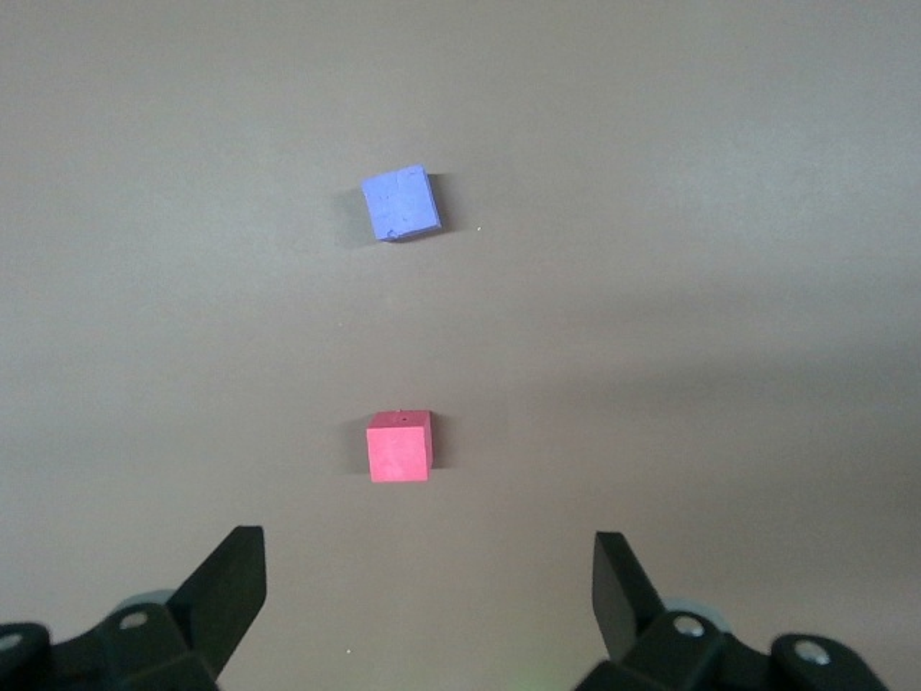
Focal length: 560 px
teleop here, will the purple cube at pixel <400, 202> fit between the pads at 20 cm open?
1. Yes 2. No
1
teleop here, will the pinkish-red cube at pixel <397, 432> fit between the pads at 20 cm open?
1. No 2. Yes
2
